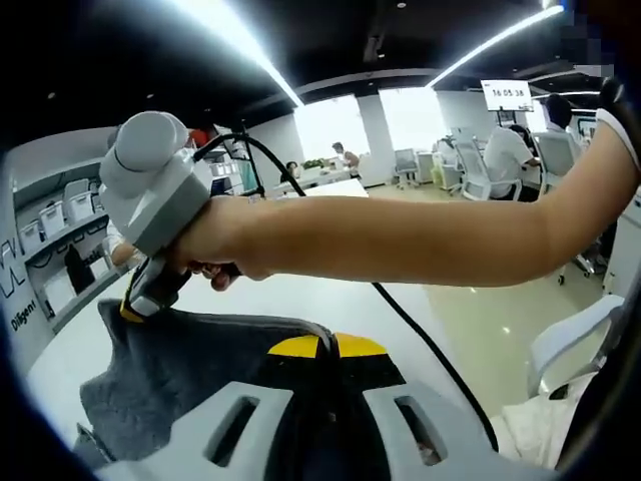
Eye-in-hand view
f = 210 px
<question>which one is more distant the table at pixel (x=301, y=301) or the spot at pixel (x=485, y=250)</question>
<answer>The table at pixel (x=301, y=301) is more distant.</answer>
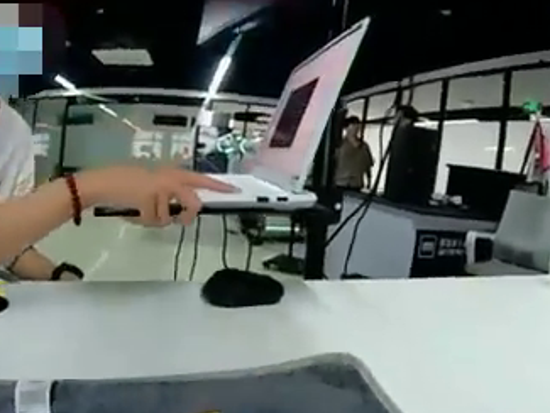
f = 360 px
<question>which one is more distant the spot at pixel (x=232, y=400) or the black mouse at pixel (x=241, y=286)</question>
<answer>The black mouse at pixel (x=241, y=286) is more distant.</answer>
